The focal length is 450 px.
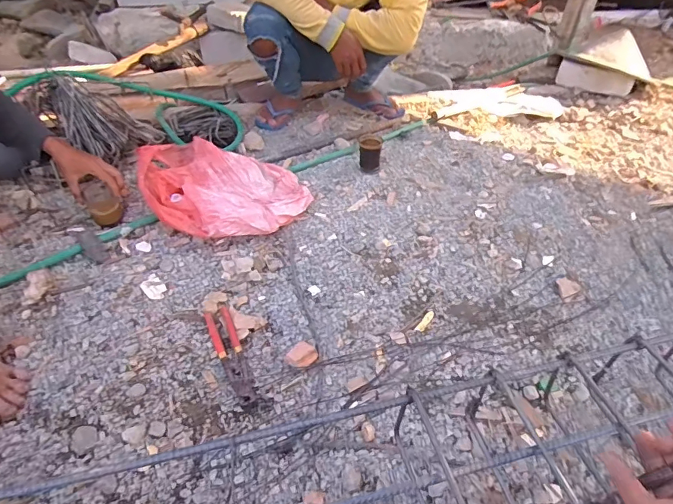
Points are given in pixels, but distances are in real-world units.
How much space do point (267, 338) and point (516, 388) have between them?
454mm

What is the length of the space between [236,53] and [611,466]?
2102 mm

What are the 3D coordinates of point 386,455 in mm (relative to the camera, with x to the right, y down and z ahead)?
(74, 305, 668)

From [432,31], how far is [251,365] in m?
2.10

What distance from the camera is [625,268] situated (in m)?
1.02

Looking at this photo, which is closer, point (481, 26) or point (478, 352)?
point (478, 352)

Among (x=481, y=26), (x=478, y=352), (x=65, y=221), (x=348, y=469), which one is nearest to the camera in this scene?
(x=348, y=469)

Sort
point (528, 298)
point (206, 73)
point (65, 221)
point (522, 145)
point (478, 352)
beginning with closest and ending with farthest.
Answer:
point (478, 352) < point (528, 298) < point (65, 221) < point (522, 145) < point (206, 73)

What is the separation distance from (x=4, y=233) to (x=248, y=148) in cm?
66.6

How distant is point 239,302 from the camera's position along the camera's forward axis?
0.90m

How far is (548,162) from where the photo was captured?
1371mm

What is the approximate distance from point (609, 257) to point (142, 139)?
4.274 ft

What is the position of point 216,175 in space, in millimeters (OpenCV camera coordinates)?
(-301, -192, 1119)

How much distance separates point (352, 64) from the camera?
126.4 centimetres

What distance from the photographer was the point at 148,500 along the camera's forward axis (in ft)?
2.01

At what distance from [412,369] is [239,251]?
1.556 ft

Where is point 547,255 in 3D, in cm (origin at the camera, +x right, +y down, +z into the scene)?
(49.3, 0.9, 104.2)

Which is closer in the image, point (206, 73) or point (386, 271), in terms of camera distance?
point (386, 271)

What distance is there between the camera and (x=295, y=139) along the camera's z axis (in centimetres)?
145.6

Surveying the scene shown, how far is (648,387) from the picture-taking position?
784 mm

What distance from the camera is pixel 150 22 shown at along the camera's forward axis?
80.87 inches

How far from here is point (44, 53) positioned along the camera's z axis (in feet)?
7.04

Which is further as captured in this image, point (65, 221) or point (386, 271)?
point (65, 221)
